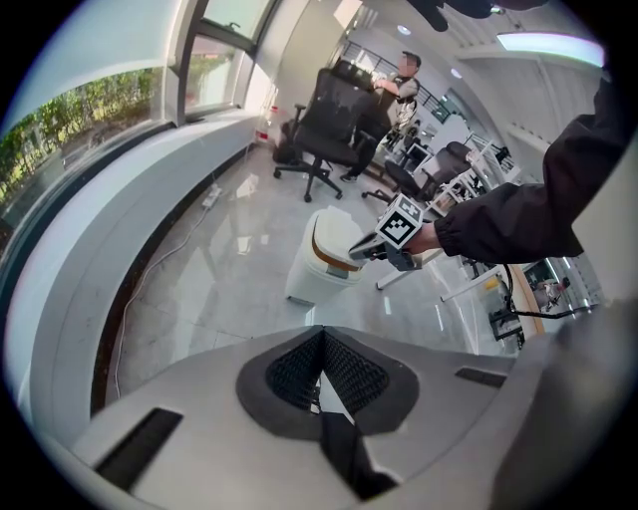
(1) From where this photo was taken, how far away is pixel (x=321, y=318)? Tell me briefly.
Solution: The camera is 717 millimetres from pixel (x=321, y=318).
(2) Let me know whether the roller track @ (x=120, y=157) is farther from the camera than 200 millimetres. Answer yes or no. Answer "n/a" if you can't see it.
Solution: n/a
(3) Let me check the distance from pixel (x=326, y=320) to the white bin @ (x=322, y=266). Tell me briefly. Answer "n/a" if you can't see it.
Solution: ~434 millimetres
